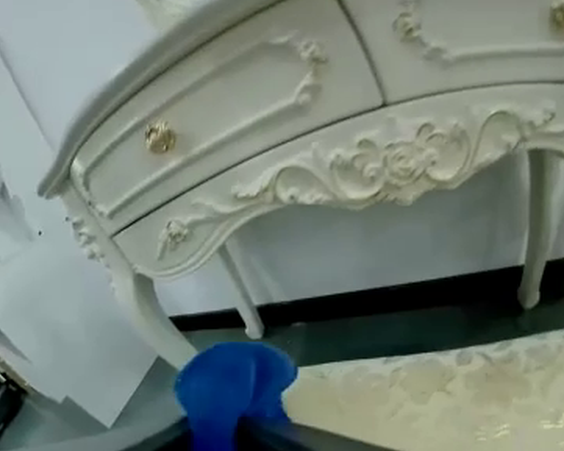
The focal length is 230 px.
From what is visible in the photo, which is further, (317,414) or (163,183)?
(163,183)

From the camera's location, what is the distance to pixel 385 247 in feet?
2.326

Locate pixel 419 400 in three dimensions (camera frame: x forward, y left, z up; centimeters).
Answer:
(13.6, -10.8, -11.4)

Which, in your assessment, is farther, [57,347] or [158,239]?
[57,347]

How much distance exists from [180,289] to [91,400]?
0.606 meters

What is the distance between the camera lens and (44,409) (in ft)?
2.140

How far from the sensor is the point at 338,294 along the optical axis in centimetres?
79.3

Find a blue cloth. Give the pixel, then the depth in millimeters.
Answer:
(217, 417), 71 millimeters

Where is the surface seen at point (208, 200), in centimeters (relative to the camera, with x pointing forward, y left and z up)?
(25.9, 7.9, 3.0)

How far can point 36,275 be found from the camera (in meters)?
0.528

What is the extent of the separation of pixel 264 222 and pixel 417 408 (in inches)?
25.58

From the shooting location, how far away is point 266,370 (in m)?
0.089

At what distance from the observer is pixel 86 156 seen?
23.9 cm

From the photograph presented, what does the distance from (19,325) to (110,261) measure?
57.7 cm

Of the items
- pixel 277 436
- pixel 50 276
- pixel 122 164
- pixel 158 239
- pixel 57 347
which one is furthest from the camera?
pixel 50 276

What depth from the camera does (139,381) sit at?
75.2 centimetres

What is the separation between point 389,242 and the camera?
2.299 feet

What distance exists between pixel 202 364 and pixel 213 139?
0.708 feet
